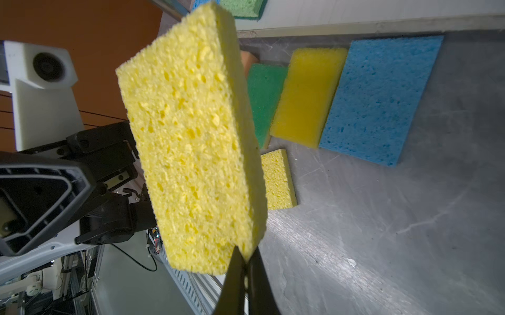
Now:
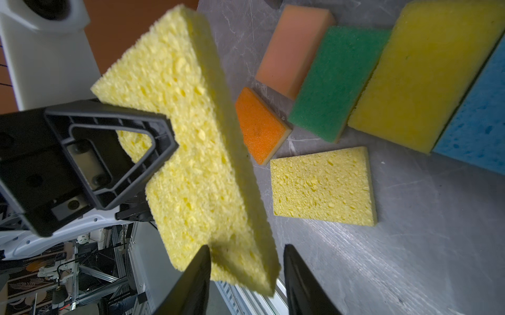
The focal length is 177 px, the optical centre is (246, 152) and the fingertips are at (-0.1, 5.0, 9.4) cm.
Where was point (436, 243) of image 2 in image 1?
[331, 211]
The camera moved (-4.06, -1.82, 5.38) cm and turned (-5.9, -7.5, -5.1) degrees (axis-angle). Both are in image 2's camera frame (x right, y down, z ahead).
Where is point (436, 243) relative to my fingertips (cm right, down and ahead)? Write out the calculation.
Match in image 1: (331, 211)
Lens distortion: small
Corrected for the turn = (331, 211) rotated by (5.9, 7.5, 5.1) degrees = (353, 203)
Disparity in x = 353 − 436 = -83 px
Pixels from centre = 353 − 246 = 107 px
Depth = (focal length × move right − pixels from centre × move ahead) / disparity = (177 × (-4.06) − 107 × 5.38) / (-83) = (-718.62 − 575.66) / (-83) = -1294.28 / (-83) = 15.6 cm
Right of the camera ≈ 16.8 cm
Down from the camera ≈ 7.5 cm
Offset = (right, down, depth) − fingertips = (16.8, 7.5, 15.6) − (-0.1, 5.0, 9.4) = (16.9, 2.5, 6.2) cm
Would the fingertips close on that exact spot? no
